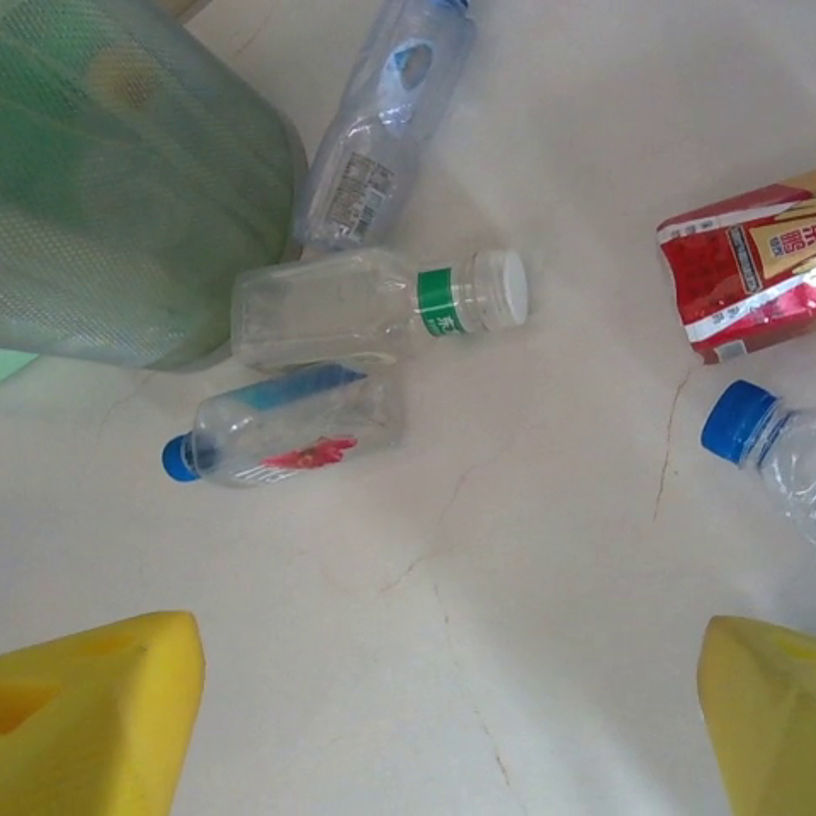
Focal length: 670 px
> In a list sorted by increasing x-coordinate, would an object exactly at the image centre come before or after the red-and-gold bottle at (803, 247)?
Before
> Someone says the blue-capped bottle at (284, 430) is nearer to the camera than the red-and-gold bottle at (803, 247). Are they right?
No
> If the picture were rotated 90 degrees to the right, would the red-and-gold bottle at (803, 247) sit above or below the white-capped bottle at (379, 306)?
Below
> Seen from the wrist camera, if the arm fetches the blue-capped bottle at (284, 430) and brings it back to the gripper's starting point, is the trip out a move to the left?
Yes
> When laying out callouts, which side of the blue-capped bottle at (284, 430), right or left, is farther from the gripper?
Left
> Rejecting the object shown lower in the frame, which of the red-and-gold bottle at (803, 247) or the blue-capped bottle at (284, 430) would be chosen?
The red-and-gold bottle
